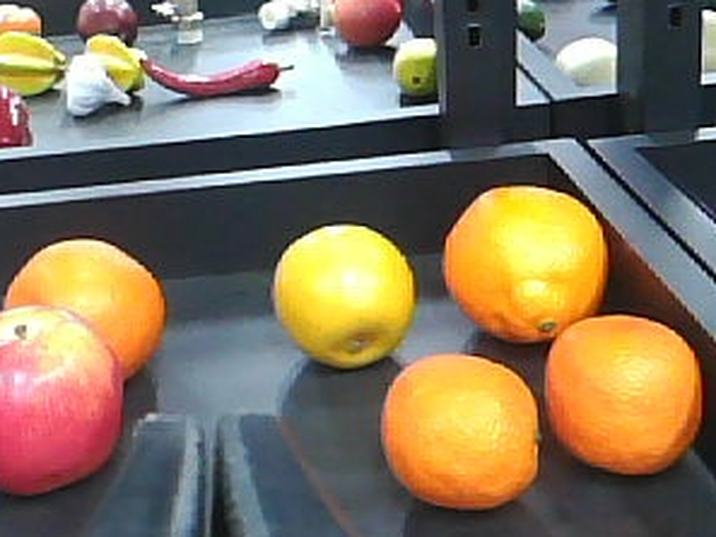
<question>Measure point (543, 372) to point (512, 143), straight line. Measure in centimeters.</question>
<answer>About 23.7 cm.</answer>
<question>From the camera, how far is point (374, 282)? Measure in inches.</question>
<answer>About 27.4 in.</answer>
